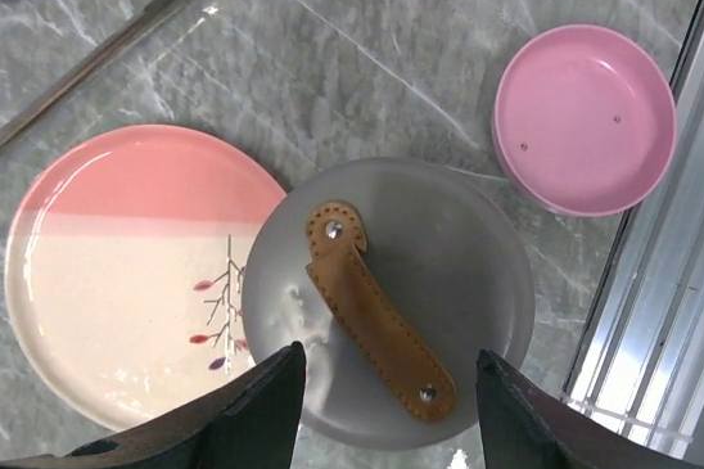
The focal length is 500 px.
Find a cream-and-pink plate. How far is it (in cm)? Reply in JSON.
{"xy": [132, 234], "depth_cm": 33.0}
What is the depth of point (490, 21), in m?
0.314
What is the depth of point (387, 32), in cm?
31.7
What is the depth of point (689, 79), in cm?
31.4
